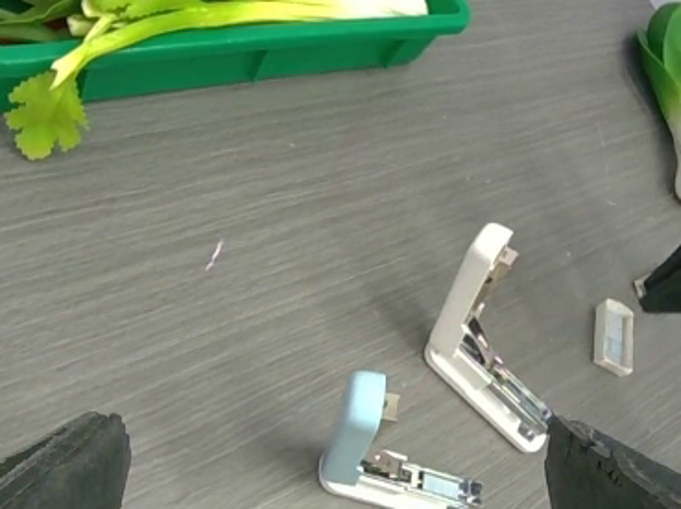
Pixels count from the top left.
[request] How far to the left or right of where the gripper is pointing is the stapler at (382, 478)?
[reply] 0.023 meters to the right
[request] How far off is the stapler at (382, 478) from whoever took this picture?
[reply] 0.412 meters
